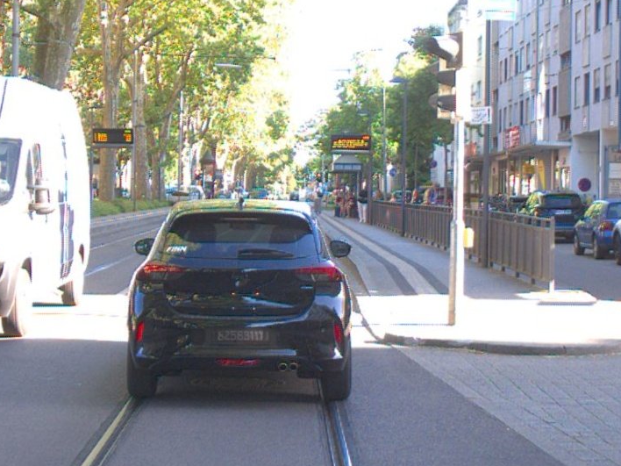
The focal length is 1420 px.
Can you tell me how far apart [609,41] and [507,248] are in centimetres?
3417

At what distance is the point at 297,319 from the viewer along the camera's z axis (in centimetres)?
995

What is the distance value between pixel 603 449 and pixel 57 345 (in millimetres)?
6524

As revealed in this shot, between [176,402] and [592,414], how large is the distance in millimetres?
2975

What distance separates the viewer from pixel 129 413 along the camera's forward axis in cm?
983

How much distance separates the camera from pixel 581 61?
202ft

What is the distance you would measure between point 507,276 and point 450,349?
27.5 feet

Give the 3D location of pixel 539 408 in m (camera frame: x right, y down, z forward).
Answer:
(1.66, 1.20, 10.33)

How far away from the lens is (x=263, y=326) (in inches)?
390

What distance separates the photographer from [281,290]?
1001 centimetres

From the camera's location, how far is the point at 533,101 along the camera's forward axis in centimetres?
7435

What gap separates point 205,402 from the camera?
34.3 feet

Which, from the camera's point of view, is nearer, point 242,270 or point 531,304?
point 242,270

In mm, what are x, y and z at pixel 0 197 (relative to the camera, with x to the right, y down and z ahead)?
(-3224, -360, 14639)

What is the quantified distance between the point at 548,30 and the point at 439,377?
59.6 m

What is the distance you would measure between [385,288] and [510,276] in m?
2.61

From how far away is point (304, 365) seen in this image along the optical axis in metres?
10.2

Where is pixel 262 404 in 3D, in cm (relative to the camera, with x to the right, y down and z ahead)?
(-35, 118, 1030)

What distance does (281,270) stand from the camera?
9981 mm
